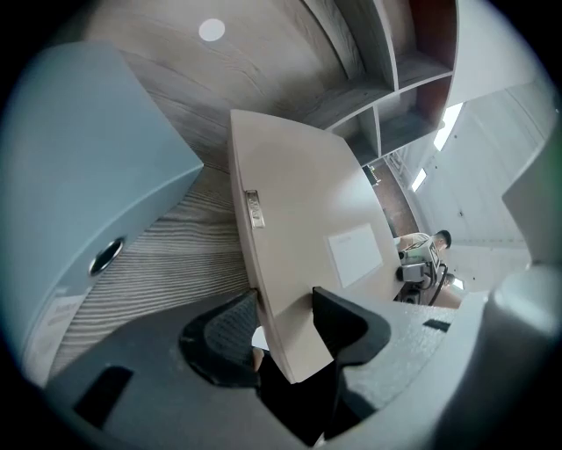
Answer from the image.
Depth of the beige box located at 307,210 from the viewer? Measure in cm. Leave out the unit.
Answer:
11.7
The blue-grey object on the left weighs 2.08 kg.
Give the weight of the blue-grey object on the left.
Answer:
2.08 kg
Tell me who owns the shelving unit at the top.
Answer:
The photo can't show who owns it.
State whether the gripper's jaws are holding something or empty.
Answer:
The jaws are holding something.
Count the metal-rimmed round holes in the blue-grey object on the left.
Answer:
There is one metal-rimmed round hole.
